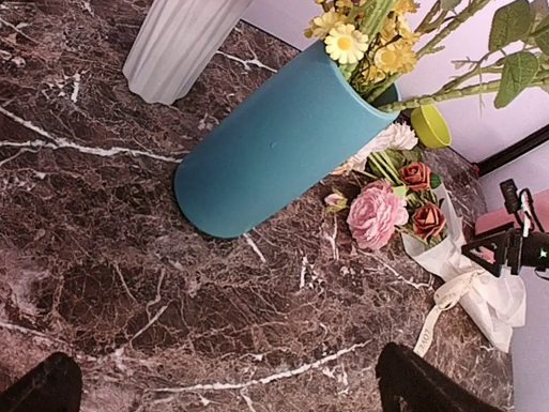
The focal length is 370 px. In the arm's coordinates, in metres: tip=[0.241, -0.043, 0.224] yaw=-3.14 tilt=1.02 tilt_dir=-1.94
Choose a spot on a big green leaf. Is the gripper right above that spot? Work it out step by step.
Big green leaf: at (520, 69)
Going straight down, the gripper lands at: (91, 361)
Offset right in the image: about 0.108 m
Offset up in the image: about 0.108 m
Image right, in the arm's axes = (cos(yaw), sin(yaw)) = (cos(-3.14), sin(-3.14)) = (-1.000, -0.002)
Image up, in the arm's axes = (-sin(yaw), cos(yaw)) = (0.002, -1.000)
Move = offset right * image right + offset up * image up = 0.108 * (-1.000, -0.002) + 0.108 * (0.002, -1.000) = (-0.108, -0.108) m
Target = tip + move = (0.241, -0.043) + (-0.108, -0.108) = (0.133, -0.151) m
Length of the move = sqrt((-0.108)^2 + (-0.108)^2) = 0.153 m
Lined up (within 0.02 m)? 0.153 >= 0.02, so no
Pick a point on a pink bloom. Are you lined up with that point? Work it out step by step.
Pink bloom: at (377, 210)
Going straight down, the gripper lands at: (91, 361)
Offset right in the image: about 0.298 m
Offset up in the image: about 0.172 m
Image right, in the arm's axes = (cos(yaw), sin(yaw)) = (cos(-3.14), sin(-3.14)) = (-1.000, -0.002)
Image up, in the arm's axes = (-sin(yaw), cos(yaw)) = (0.002, -1.000)
Move = offset right * image right + offset up * image up = 0.298 * (-1.000, -0.002) + 0.172 * (0.002, -1.000) = (-0.298, -0.173) m
Target = tip + move = (0.241, -0.043) + (-0.298, -0.173) = (-0.057, -0.216) m
Length of the move = sqrt((-0.298)^2 + (-0.173)^2) = 0.345 m
Lined up (within 0.02 m)? 0.345 >= 0.02, so no
